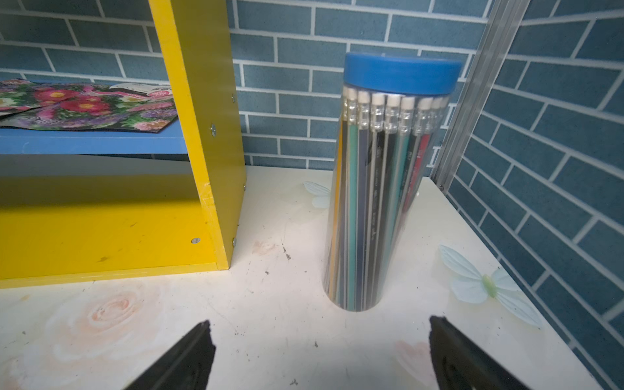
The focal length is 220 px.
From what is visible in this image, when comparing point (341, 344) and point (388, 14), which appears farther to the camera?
point (388, 14)

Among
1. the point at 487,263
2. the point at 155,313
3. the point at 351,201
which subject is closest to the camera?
the point at 351,201

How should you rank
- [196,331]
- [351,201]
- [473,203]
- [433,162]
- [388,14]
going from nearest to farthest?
[196,331], [351,201], [388,14], [473,203], [433,162]

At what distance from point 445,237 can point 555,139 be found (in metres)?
0.181

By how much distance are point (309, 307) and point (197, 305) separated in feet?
0.369

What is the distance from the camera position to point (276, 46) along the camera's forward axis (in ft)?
1.295

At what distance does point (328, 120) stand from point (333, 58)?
102 mm

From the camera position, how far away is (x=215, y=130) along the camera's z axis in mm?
214

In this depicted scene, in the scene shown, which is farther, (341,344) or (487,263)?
(487,263)

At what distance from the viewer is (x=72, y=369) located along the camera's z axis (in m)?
0.171

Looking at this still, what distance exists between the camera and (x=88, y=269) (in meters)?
0.235

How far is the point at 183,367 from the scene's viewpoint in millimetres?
76

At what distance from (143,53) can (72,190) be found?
9.72 inches

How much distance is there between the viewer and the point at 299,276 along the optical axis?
253 millimetres

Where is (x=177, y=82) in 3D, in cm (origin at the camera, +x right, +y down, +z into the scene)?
(-9.4, -7.3, 15.8)

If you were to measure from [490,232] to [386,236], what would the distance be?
13.18 inches

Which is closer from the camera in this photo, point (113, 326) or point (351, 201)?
point (351, 201)

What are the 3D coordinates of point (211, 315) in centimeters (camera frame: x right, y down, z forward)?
(-9.7, 10.9, 21.1)

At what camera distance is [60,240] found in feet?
0.861

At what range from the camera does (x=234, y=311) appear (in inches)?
8.47

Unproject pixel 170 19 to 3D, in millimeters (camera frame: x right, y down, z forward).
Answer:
(-89, -103, 143)

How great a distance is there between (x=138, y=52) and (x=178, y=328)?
0.447 metres

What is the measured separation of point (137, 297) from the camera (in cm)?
22.2
